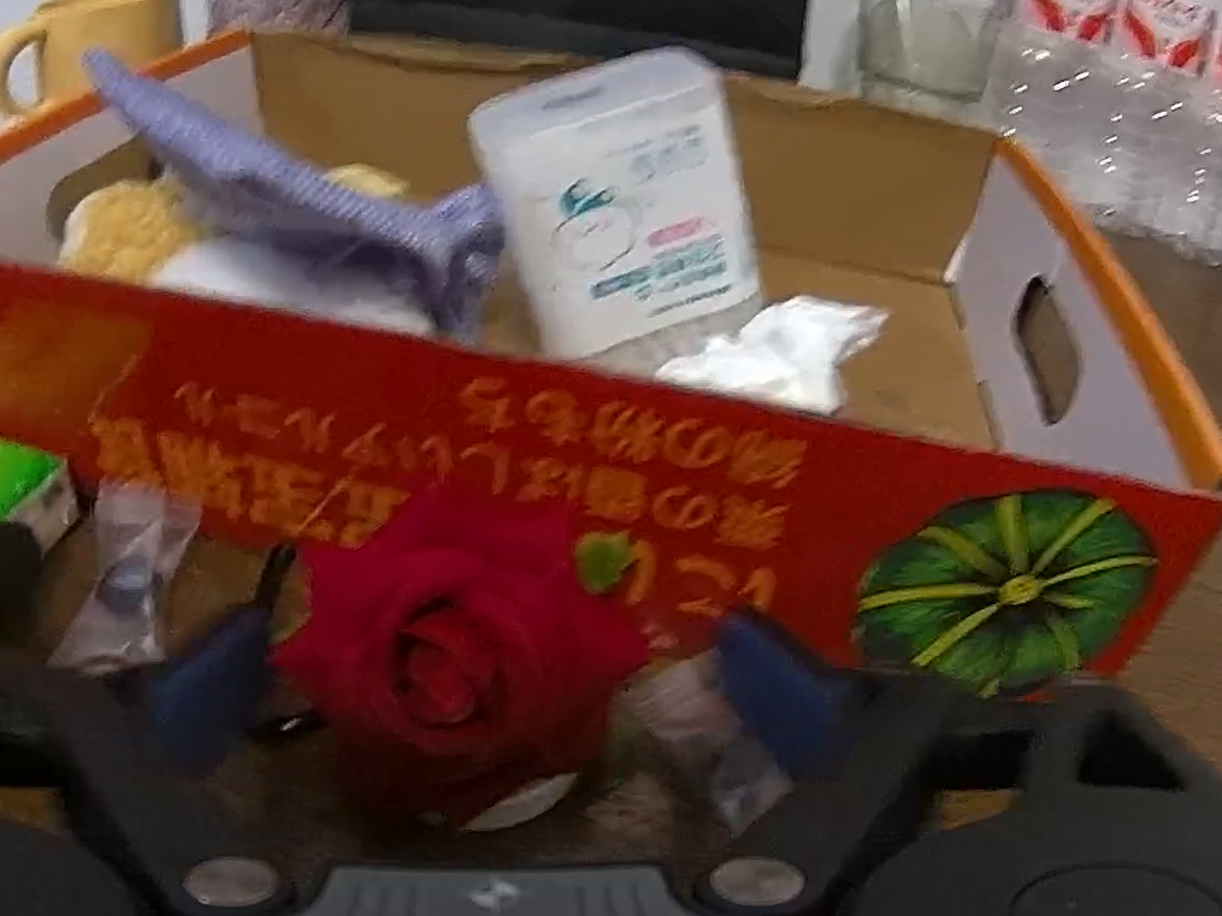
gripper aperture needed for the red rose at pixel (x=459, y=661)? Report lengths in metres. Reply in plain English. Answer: It measures about 0.046 metres.
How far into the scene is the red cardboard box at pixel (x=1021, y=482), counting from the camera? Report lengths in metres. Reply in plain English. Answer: Roughly 0.132 metres.
